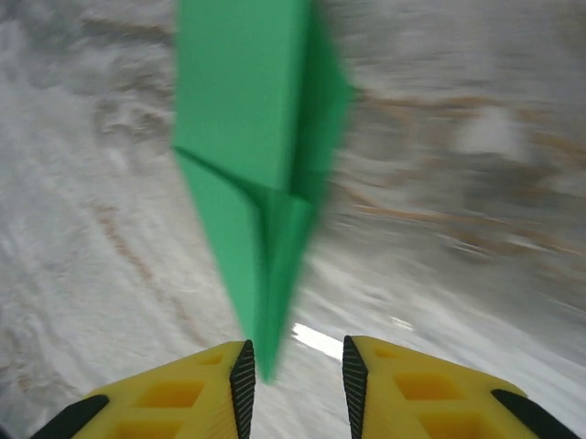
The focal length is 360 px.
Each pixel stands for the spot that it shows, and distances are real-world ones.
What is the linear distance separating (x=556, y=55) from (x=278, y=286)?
12.5 centimetres

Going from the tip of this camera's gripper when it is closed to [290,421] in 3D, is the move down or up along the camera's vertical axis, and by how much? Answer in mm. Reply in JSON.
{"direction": "down", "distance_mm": 59}

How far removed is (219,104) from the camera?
156 mm

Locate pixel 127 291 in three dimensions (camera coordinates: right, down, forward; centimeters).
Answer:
(-10.3, 4.4, 22.0)

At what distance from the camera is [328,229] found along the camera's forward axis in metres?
0.152

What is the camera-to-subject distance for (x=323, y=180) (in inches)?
6.00

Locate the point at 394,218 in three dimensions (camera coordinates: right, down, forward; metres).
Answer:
(0.039, -0.001, 0.139)

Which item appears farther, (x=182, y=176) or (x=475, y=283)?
(x=182, y=176)

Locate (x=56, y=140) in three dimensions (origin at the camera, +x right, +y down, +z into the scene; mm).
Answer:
(-169, -56, 251)

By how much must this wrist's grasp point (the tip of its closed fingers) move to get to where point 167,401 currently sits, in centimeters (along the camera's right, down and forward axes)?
(-2.7, 0.1, -2.2)

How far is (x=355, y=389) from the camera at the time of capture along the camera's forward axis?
0.270ft

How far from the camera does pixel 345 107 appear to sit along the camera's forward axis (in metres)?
0.146

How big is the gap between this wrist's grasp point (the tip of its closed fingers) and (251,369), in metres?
0.013

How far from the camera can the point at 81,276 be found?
244 mm

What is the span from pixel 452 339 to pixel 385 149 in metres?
0.075

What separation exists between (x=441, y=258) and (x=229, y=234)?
0.276ft

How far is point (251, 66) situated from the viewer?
0.136 metres

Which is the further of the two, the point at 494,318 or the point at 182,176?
the point at 182,176

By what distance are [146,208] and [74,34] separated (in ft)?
0.436

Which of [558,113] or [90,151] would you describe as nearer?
[558,113]

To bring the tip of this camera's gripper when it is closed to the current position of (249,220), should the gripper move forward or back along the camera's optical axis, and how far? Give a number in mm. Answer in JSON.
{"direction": "forward", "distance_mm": 41}

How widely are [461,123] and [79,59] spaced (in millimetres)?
238

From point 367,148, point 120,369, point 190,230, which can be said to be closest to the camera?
point 367,148

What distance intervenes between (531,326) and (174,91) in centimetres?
19.3

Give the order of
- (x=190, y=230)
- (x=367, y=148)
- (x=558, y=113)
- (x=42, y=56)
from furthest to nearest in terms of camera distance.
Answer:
1. (x=42, y=56)
2. (x=190, y=230)
3. (x=367, y=148)
4. (x=558, y=113)

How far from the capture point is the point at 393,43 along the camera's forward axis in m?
0.135

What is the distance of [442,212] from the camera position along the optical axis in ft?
0.426
